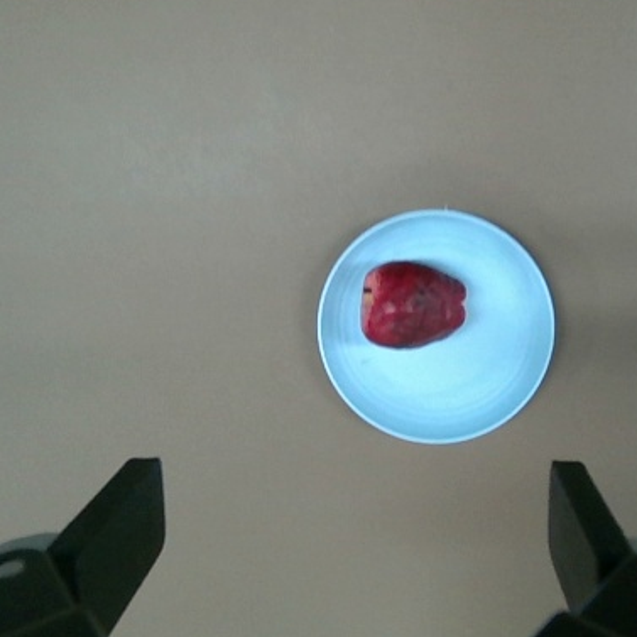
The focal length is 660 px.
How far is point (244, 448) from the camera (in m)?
0.594
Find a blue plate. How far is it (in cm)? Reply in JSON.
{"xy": [477, 381], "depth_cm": 56.5}
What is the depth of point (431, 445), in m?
0.583
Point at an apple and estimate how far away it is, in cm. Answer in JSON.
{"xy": [411, 304], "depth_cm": 50.9}
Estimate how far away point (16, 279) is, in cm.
59.2
